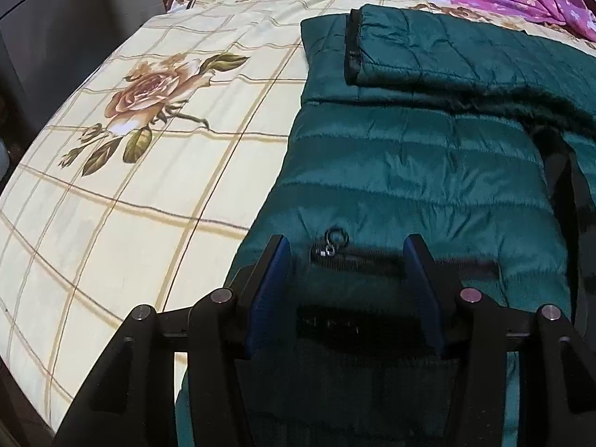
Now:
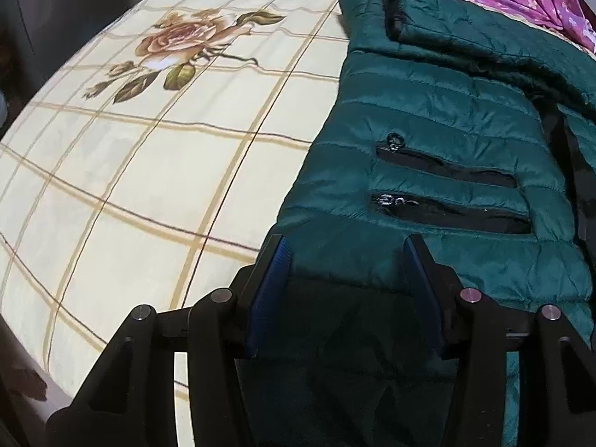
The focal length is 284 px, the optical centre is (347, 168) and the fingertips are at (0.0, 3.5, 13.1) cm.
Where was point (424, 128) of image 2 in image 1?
[380, 209]
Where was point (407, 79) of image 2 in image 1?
[365, 137]
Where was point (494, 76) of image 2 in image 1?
[482, 111]
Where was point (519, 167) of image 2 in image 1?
[504, 249]
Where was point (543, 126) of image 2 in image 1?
[544, 172]
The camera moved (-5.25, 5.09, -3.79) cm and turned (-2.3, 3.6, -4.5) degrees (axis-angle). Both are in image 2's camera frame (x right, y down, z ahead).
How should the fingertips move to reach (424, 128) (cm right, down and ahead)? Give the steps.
Same point in image 1: (380, 209)
Lens distortion: small
With the camera's turn undone = (380, 209) rotated by (2.3, -3.6, 4.5) degrees = (359, 199)
Shift in y = 199 - 128 = 71 px
Pixels from centre = 199 - 168 = 31 px
Depth = (focal length · move down - pixels from centre · move ahead) / shift = (284 · 5.09 - 31 · (-3.79)) / 71 = (1445.56 - (-117.49)) / 71 = 1563.05 / 71 = 22.0 cm
Right of the camera ≈ 6.2 cm
Down from the camera ≈ -3.2 cm
Offset = (right, down, depth) - fingertips = (6.2, -3.2, 22.0) - (0.0, 3.5, 13.1) = (6.2, -6.7, 8.9) cm
Is that point where the fingertips would close? no
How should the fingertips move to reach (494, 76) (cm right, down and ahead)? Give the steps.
Same point in image 1: (482, 111)
Lens distortion: too large to triangulate
Estimated depth ≈ 27.5 cm
Right of the camera ≈ 16.4 cm
Down from the camera ≈ -10.2 cm
Offset = (right, down, depth) - fingertips = (16.4, -10.2, 27.5) - (0.0, 3.5, 13.1) = (16.4, -13.7, 14.4) cm
Is that point where the fingertips would close? no
